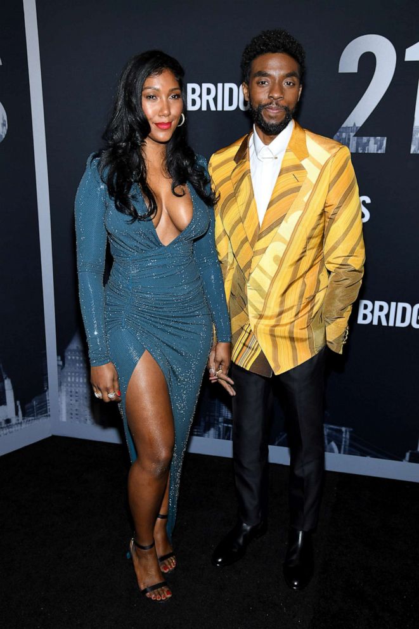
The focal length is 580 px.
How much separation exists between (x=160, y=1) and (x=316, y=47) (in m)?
0.86

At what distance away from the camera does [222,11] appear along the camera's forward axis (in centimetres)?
295

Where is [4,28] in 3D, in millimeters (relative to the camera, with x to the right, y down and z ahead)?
(-1099, -1537, 3105)

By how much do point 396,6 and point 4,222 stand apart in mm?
2317

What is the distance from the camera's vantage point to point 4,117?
3172mm

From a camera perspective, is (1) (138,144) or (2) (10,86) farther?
(2) (10,86)

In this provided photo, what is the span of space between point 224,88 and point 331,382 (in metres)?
1.71

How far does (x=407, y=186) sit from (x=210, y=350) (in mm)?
1389

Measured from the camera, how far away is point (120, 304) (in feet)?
7.18

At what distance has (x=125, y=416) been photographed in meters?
2.28

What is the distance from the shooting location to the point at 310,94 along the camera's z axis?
2949 mm

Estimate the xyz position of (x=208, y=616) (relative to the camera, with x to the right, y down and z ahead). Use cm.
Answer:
(0, 122, 234)

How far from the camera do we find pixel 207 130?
3133mm

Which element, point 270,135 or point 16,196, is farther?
point 16,196

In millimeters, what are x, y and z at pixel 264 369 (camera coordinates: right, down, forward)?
(229, 231, 2406)

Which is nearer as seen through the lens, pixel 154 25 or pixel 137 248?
pixel 137 248

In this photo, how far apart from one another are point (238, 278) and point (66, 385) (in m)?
1.72

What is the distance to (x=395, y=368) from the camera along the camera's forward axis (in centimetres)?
318

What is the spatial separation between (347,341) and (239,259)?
112 cm

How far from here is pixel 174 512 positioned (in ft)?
8.47

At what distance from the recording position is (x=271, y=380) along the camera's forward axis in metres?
2.54
